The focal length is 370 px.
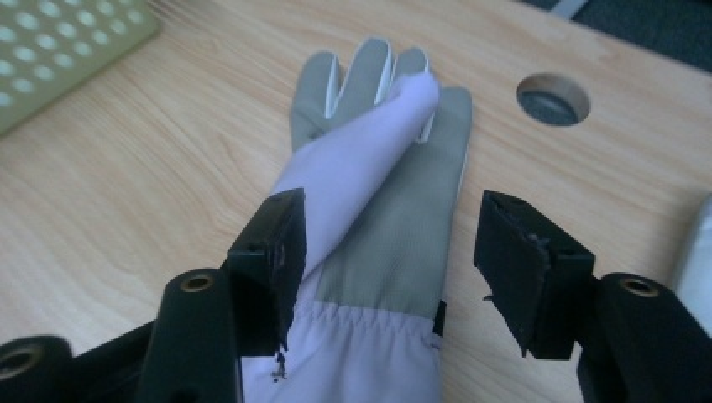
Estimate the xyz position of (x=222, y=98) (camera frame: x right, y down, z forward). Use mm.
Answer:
(-96, -74, 263)

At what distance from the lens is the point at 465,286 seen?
19.5 cm

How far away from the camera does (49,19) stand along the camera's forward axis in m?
0.234

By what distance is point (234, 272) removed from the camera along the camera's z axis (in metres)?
0.070

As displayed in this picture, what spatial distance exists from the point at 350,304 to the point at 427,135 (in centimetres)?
10.7

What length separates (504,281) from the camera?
84 millimetres

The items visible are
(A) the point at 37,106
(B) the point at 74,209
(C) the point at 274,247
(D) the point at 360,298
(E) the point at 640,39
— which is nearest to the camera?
(C) the point at 274,247

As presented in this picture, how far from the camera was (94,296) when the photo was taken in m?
0.198

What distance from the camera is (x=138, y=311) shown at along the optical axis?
193 millimetres

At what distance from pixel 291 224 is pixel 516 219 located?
5.1 cm

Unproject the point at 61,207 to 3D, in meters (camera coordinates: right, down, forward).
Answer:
(-0.182, 0.004, 0.224)

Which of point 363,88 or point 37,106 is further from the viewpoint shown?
point 37,106

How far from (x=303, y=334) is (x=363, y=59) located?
180 millimetres

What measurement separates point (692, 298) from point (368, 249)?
147mm

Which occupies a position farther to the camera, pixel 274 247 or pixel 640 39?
pixel 640 39

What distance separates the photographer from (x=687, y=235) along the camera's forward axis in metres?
0.204

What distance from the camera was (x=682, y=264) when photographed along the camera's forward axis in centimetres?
17.6
